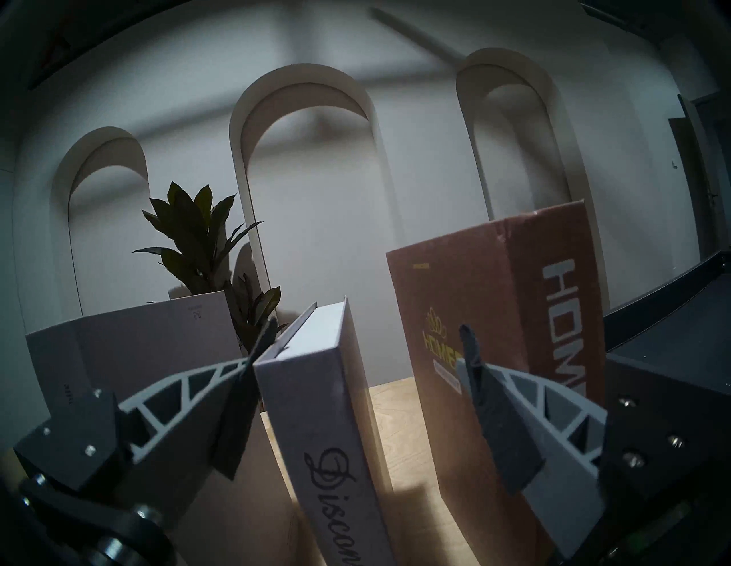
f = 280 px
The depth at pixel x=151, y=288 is 1.52 metres.
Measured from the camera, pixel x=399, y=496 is 0.29 metres away.
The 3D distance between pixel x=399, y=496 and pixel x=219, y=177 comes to 1.56 metres.
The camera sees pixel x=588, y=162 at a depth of 1.55 metres.
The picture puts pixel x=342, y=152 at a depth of 1.61 metres.
